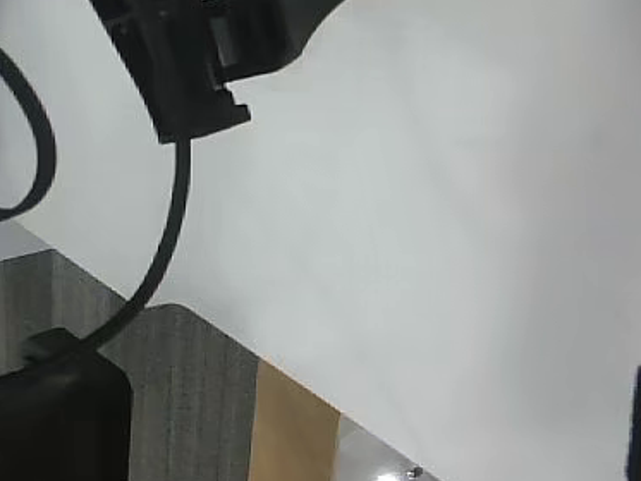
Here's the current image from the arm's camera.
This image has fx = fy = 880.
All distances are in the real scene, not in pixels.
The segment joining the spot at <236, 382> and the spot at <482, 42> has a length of 150.6 centimetres.
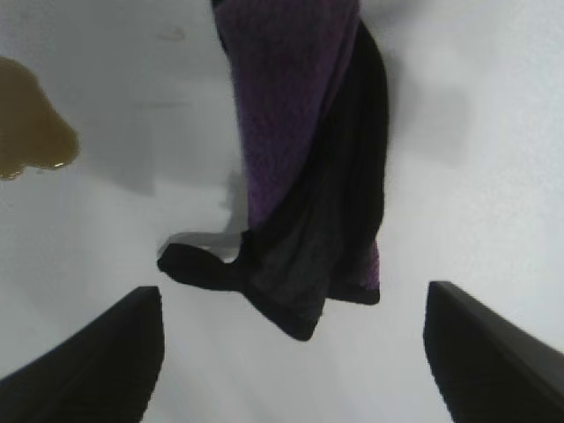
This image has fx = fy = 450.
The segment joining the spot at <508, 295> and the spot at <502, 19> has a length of 10.5 centimetres.
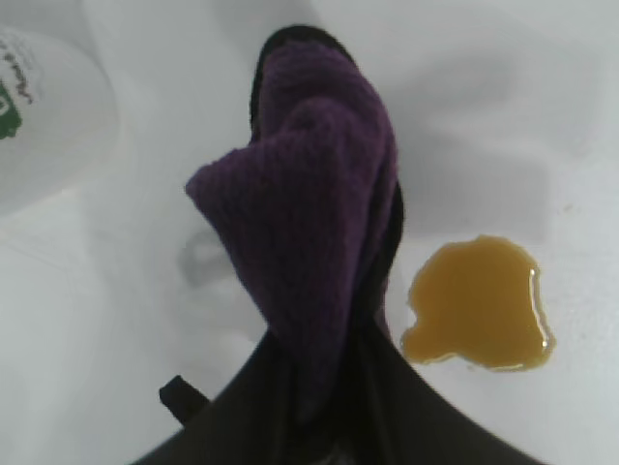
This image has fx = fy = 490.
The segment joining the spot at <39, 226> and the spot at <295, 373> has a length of 16.2 centimetres.
